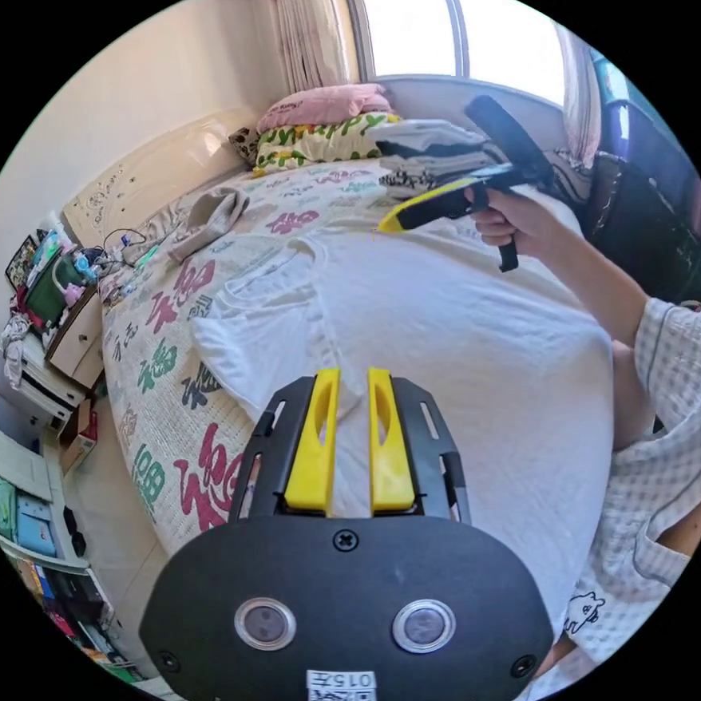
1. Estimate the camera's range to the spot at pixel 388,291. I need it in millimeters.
From the viewpoint of this photo, the spot at pixel 388,291 is 295 millimeters away.
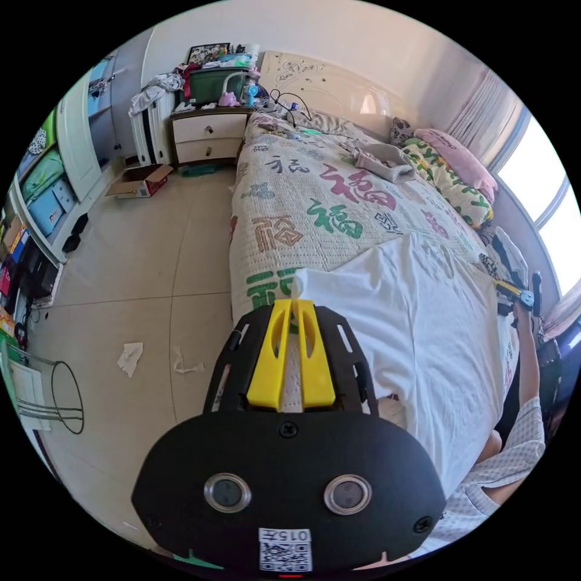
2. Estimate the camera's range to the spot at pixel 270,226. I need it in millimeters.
From the viewpoint of this photo, the spot at pixel 270,226 is 243 millimeters away.
